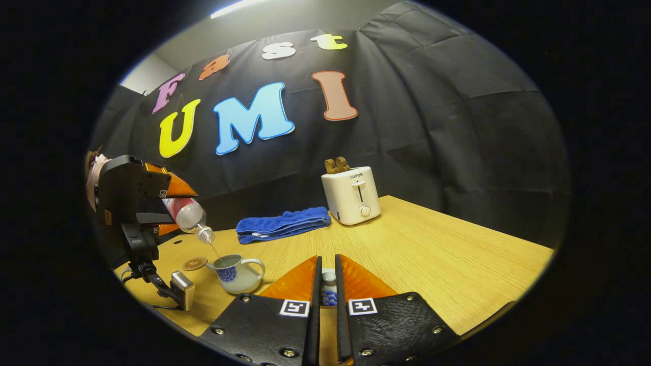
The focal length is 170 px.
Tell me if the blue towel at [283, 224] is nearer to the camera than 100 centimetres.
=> yes
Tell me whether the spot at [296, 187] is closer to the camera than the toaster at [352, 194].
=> no
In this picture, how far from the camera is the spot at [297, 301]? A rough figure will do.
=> 7 centimetres
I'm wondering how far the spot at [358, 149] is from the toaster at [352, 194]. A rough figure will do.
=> 33 centimetres
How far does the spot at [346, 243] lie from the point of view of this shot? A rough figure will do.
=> 34 centimetres
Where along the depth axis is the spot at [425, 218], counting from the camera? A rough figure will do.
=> 35 centimetres
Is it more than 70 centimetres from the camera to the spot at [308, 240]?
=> no
